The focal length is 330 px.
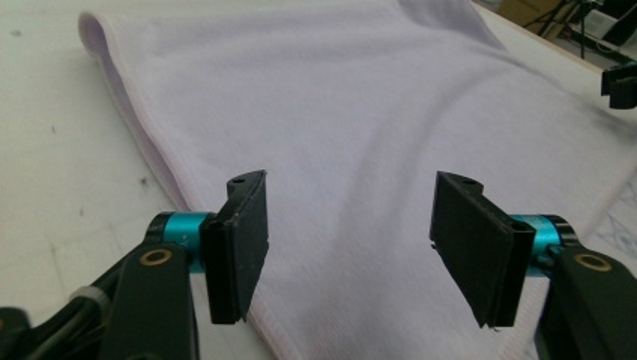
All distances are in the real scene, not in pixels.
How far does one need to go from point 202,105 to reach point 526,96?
0.29 m

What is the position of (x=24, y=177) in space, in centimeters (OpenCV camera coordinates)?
(-12.8, -0.1, 14.1)

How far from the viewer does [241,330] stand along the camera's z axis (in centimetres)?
11.9

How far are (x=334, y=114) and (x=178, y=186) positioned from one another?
0.11 m

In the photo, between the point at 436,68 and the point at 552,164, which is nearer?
the point at 552,164

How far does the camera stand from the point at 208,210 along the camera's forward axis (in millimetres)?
149

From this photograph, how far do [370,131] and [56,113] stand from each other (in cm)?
17.8

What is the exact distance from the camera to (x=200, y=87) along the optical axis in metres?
0.21

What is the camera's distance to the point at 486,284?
0.07 meters

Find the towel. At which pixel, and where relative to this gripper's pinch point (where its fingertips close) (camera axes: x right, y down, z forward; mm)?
(359, 134), offset (17, -37, 99)

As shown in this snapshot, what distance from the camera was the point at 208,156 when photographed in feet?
0.56

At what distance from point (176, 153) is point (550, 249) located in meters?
0.16

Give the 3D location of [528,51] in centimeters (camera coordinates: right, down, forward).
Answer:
(25.2, -15.5, 38.9)

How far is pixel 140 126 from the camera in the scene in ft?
0.57

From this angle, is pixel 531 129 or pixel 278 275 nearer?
pixel 278 275

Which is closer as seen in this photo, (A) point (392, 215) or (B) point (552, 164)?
(A) point (392, 215)

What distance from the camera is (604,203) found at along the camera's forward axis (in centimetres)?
21.8

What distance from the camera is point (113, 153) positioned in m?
0.16
